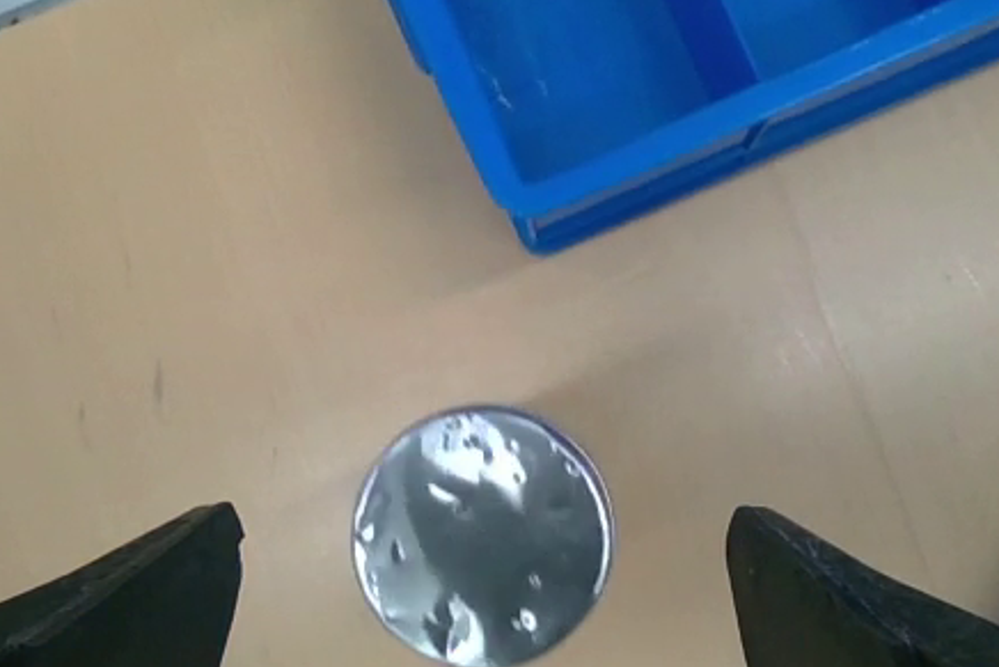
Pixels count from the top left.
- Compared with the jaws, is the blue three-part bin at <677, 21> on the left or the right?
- right
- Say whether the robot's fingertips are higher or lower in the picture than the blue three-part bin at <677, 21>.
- lower
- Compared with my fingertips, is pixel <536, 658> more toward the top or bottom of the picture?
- bottom
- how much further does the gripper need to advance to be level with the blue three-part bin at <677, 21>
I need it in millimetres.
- 246 millimetres
